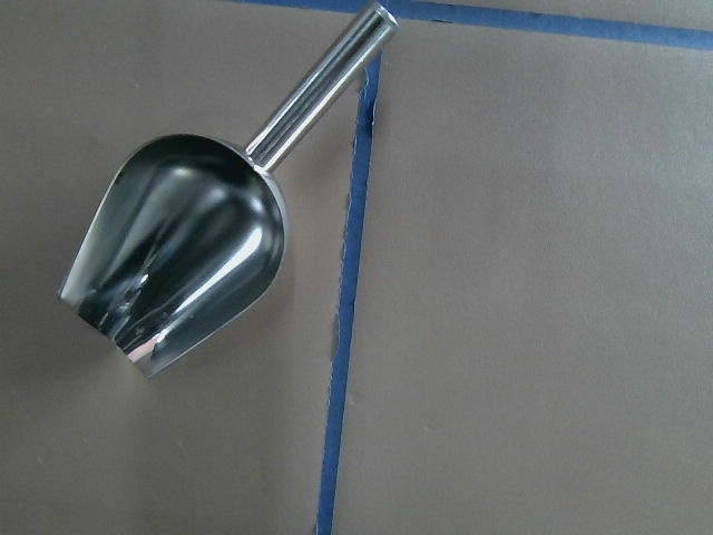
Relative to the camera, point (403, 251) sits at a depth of three hundred five millimetres.
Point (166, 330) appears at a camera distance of two hundred eighty-seven millimetres.
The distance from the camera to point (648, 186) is two hundred ninety-eight millimetres.
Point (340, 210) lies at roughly three hundred two millimetres from the camera.
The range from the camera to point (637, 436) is three hundred fifteen millimetres.
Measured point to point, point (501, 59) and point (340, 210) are one hundred twenty-five millimetres apart.
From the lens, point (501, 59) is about two hundred ninety-one millimetres away.
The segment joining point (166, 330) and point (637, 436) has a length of two hundred eighty-eight millimetres.
